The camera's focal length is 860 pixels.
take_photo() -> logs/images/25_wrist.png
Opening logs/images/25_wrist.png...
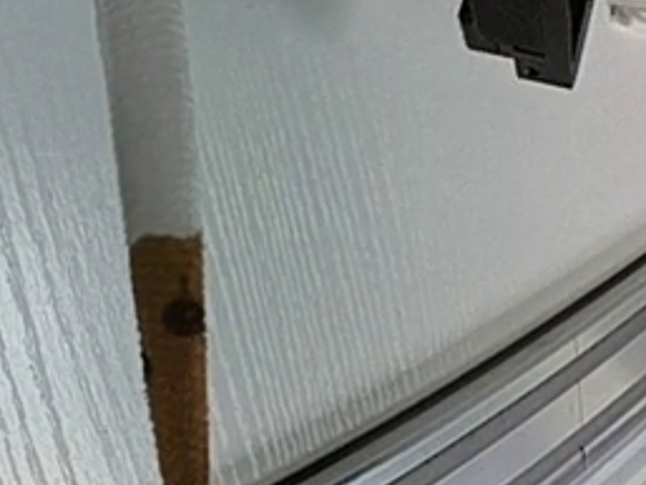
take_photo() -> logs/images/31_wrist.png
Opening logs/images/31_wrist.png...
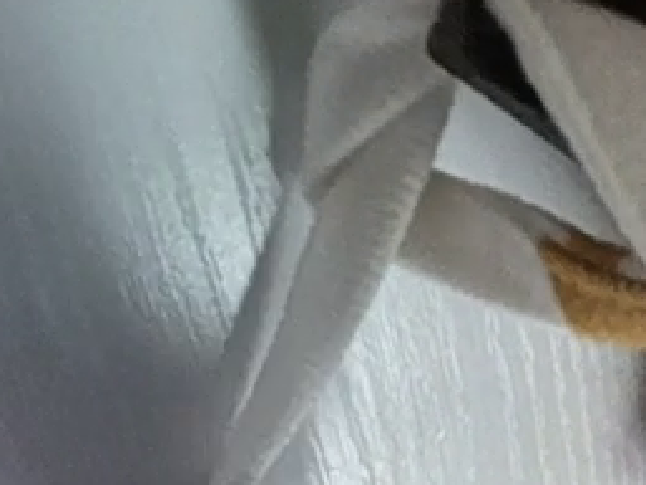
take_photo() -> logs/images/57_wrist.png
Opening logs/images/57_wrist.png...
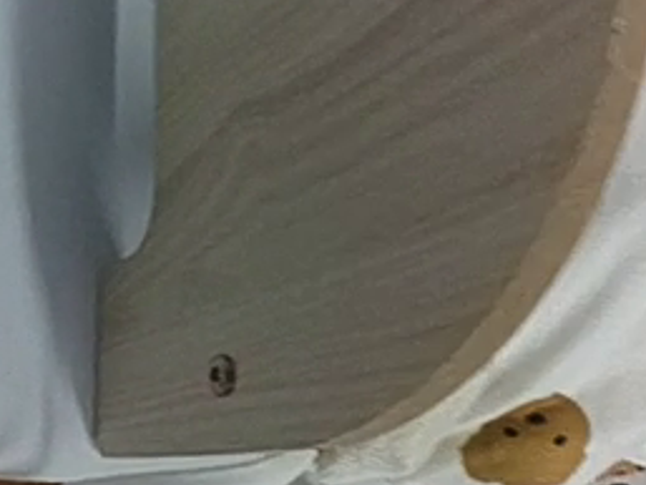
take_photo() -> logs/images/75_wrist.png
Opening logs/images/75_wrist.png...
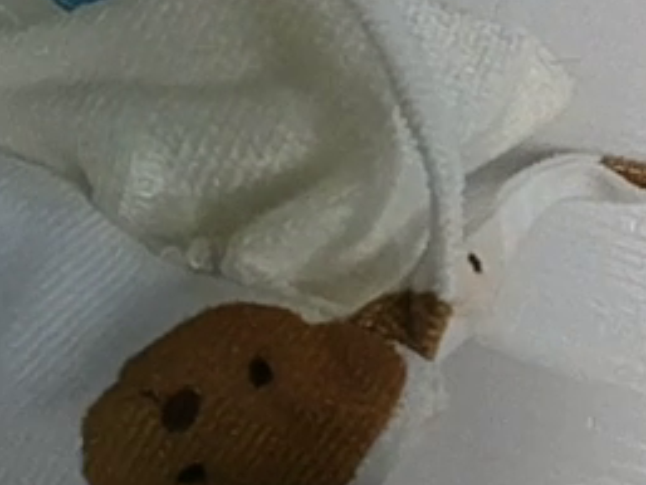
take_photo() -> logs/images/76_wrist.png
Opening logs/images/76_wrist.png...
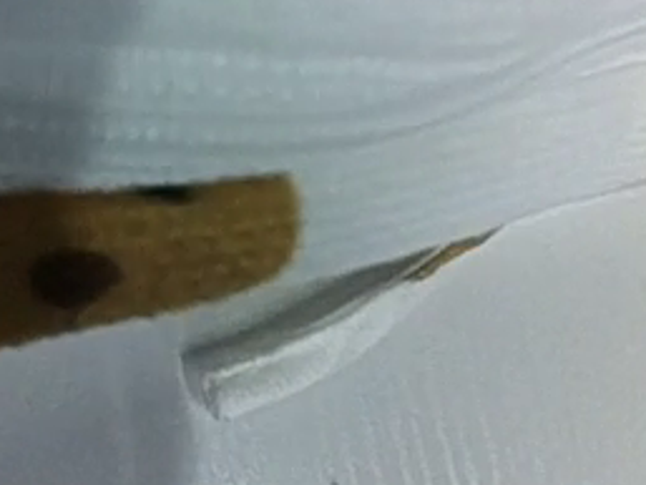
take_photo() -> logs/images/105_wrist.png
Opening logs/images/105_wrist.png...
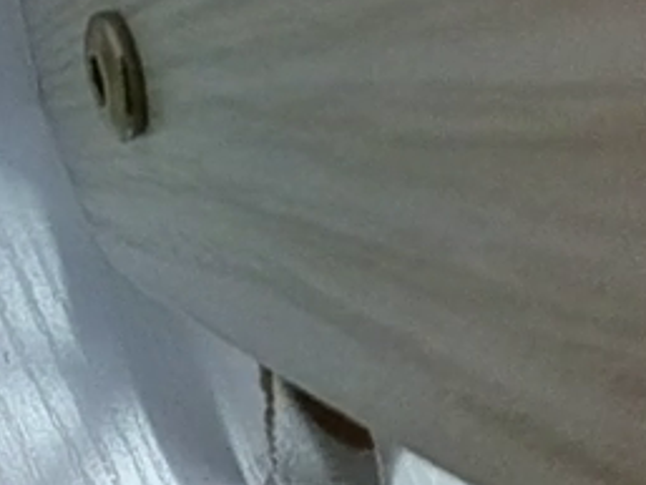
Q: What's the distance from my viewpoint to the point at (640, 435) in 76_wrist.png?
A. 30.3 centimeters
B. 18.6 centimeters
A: B
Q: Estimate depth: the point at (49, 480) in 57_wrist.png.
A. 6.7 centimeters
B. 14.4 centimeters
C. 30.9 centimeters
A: C
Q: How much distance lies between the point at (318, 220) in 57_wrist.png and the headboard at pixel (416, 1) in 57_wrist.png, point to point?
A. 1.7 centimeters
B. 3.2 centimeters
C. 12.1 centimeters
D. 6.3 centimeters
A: D
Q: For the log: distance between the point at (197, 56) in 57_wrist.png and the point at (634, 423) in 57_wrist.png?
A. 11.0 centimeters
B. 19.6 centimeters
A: B
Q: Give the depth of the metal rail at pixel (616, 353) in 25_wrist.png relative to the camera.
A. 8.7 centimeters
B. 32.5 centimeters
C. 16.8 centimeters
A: B
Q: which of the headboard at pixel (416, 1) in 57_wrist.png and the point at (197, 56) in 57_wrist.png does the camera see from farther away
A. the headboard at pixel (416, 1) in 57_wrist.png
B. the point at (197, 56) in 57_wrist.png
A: B
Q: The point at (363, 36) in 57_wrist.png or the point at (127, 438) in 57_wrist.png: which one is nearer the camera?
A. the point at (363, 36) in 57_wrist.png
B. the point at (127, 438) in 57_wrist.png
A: A
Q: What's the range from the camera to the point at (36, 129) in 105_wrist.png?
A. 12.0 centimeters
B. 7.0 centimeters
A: A
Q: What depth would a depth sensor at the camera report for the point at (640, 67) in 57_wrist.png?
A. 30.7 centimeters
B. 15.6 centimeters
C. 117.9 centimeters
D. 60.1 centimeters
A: B
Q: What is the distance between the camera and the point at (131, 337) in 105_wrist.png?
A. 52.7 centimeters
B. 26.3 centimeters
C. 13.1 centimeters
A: C
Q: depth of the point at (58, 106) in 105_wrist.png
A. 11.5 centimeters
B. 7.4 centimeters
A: A
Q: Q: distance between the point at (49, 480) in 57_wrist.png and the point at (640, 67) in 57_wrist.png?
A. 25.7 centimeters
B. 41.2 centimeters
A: A
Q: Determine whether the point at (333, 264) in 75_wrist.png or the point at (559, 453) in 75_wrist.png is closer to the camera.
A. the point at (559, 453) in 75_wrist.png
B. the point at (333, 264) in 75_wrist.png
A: B
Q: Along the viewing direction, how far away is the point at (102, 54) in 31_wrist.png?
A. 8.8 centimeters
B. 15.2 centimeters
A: A
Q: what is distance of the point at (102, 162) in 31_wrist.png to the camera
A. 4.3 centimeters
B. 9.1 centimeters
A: B
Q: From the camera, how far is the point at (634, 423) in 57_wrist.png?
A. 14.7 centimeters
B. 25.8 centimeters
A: B
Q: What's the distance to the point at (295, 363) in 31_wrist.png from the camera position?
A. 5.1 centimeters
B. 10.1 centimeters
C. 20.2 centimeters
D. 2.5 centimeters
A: B
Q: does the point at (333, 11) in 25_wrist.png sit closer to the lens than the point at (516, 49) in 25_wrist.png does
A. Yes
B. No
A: B
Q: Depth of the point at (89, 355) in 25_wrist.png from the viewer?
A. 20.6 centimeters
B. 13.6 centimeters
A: A
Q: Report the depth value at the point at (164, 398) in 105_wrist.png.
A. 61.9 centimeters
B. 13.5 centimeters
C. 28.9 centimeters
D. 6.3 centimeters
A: B
